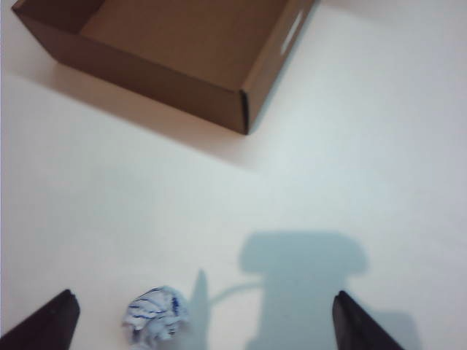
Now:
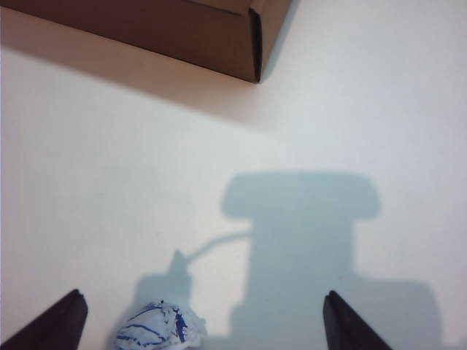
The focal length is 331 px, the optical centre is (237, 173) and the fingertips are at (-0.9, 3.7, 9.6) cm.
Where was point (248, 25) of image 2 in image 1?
[239, 99]
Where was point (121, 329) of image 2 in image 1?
[132, 302]
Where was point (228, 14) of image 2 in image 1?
[222, 90]
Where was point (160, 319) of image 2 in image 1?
[162, 296]
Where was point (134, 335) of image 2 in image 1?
[142, 305]
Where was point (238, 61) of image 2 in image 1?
[232, 119]
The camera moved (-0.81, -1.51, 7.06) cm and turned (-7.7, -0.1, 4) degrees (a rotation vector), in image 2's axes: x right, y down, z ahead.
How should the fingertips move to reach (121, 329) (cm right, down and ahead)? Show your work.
In image 1: (132, 302)
Lens distortion: small
Corrected for the turn = (132, 302) rotated by (7.7, 0.1, -4) degrees = (144, 260)
Shift in y = 260 - 329 = -69 px
Pixels from centre = 260 - 173 = 87 px
Depth = (focal length * move down - pixels from centre * move ahead) / shift = (331 * (-1.51) - 87 * 7.06) / (-69) = (-499.81 - 614.22) / (-69) = -1114.03 / (-69) = 16.1 cm
Right of the camera = (x - centre x) * depth / focal length = (121 - 237) * 16.1 / 331 = -5.6 cm
Down from the camera = (y - centre y) * depth / focal length = (329 - 173) * 16.1 / 331 = 7.6 cm
Offset = (right, down, depth) - fingertips = (-5.6, 7.6, 16.1) - (-0.9, 3.7, 9.6) = (-4.7, 3.9, 6.5) cm
Between the fingers? no
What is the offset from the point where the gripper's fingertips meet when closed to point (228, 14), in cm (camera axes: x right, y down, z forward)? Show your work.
In image 1: (222, 90)
Lens distortion: small
Corrected for the turn = (222, 90) rotated by (7.7, 0.1, -4) degrees = (214, 42)
Shift in y = 42 - 14 = 28 px
Pixels from centre = 42 - 173 = -131 px
Depth = (focal length * move down - pixels from centre * move ahead) / shift = (331 * (-1.51) - (-131) * 7.06) / 28 = (-499.81 - (-924.86)) / 28 = 425.05 / 28 = 15.2 cm
Right of the camera = (x - centre x) * depth / focal length = (228 - 237) * 15.2 / 331 = -0.4 cm
Down from the camera = (y - centre y) * depth / focal length = (14 - 173) * 15.2 / 331 = -7.3 cm
Offset = (right, down, depth) - fingertips = (-0.4, -7.3, 15.2) - (-0.9, 3.7, 9.6) = (0.5, -11.0, 5.6) cm
Between the fingers? no
